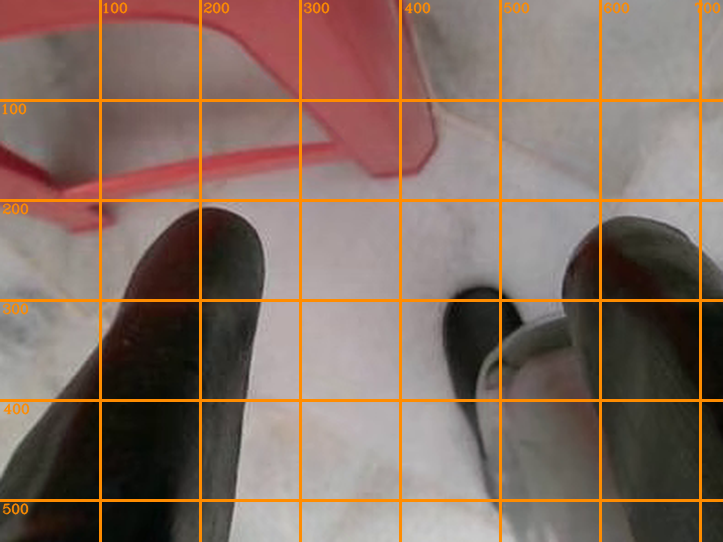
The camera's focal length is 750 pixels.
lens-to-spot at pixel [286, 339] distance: 63.6 cm.
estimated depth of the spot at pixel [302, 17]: 26.3 cm.
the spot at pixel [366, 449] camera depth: 63.5 cm.
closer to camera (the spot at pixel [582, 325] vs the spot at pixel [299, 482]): The spot at pixel [582, 325].
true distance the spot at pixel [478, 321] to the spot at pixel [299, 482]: 20.6 cm.
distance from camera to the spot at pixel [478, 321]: 60.1 cm.
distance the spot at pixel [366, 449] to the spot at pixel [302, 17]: 44.4 cm.
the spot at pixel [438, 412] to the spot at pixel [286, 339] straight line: 14.2 cm.
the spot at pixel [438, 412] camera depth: 62.9 cm.
